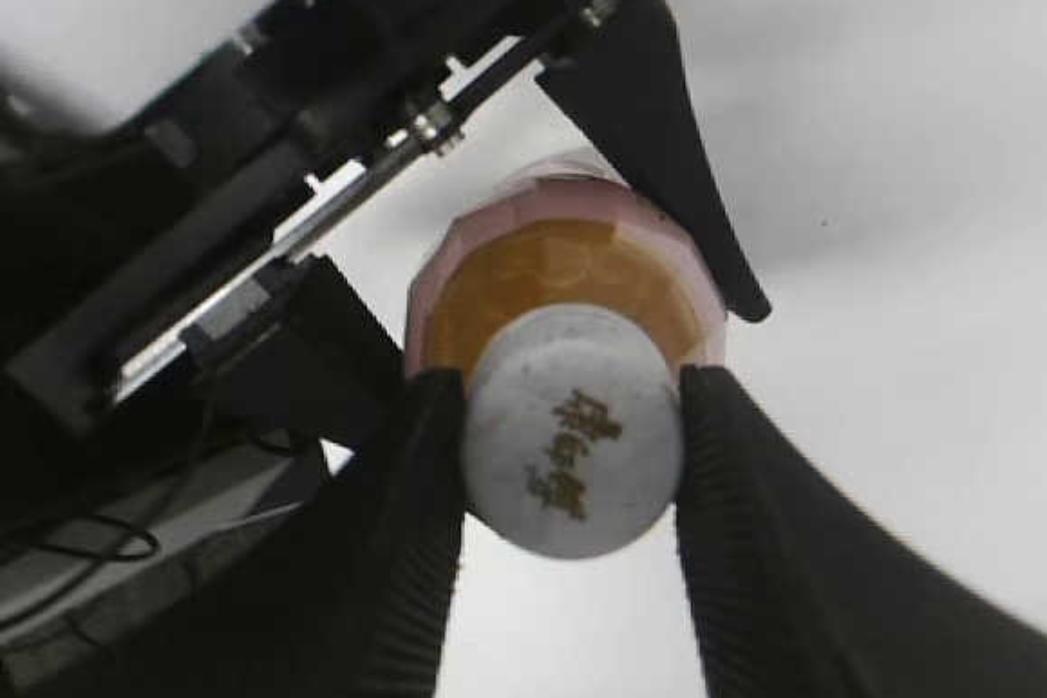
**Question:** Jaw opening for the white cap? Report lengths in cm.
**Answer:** 2.7 centimetres.

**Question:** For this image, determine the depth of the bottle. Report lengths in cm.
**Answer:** 10.9 centimetres.

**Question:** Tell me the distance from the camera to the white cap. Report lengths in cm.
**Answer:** 10.9 centimetres.

